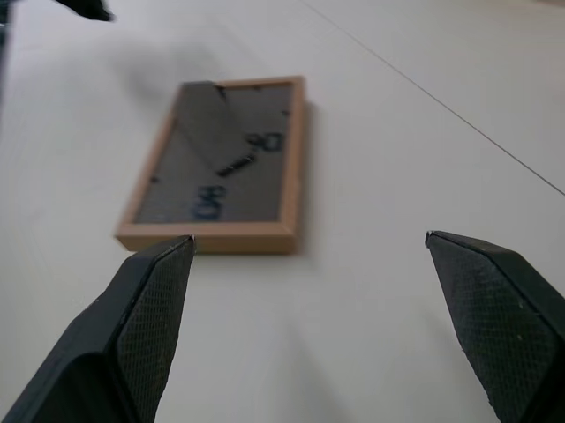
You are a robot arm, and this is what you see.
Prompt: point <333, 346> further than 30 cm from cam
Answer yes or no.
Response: no

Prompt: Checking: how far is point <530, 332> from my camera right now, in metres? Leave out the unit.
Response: 0.06

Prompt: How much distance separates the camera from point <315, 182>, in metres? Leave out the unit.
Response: 0.24

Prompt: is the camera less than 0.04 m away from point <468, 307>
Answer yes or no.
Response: no

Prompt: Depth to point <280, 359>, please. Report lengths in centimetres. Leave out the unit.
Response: 17

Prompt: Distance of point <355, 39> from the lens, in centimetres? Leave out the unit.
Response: 38

